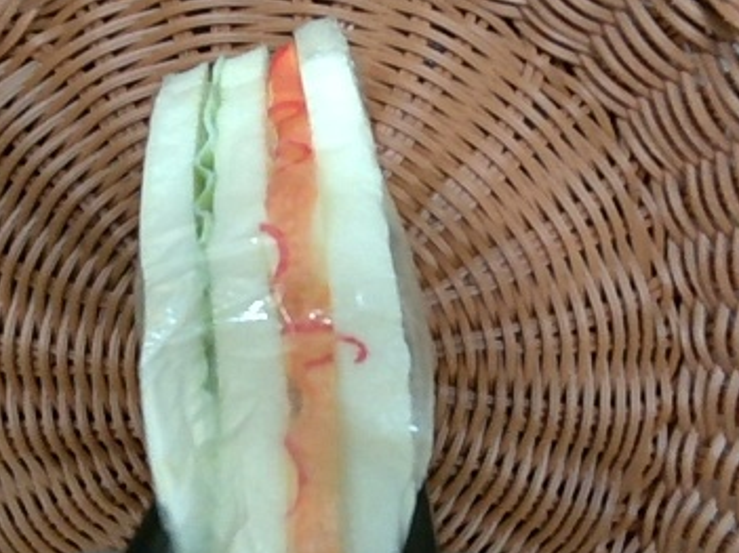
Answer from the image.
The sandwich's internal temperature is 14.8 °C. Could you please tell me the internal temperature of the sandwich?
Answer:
14.8 °C
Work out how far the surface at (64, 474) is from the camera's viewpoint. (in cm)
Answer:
22.9 cm
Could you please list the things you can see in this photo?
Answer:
A wrapped sandwich with a layered filling, a woven wicker surface, and parts of a dark gripper at the bottom edge are in view.
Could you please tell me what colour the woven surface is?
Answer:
Brown
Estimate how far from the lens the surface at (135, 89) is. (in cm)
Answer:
21.0 cm
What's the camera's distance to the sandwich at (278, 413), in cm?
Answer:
13.7 cm
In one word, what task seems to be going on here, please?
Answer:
Grasping
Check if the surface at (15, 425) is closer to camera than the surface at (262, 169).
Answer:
No
